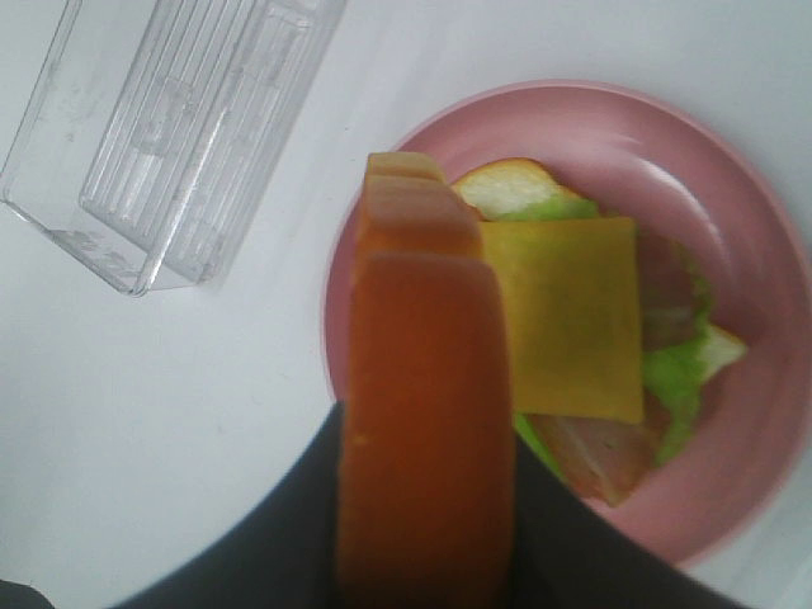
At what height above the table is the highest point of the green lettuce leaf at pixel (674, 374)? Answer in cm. Roughly 3 centimetres.
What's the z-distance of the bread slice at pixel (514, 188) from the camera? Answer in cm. Roughly 28 centimetres.
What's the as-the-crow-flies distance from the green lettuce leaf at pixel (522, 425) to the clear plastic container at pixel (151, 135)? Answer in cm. Roughly 28 centimetres.
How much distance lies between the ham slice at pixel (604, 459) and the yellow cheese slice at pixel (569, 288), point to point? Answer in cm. Roughly 7 centimetres.
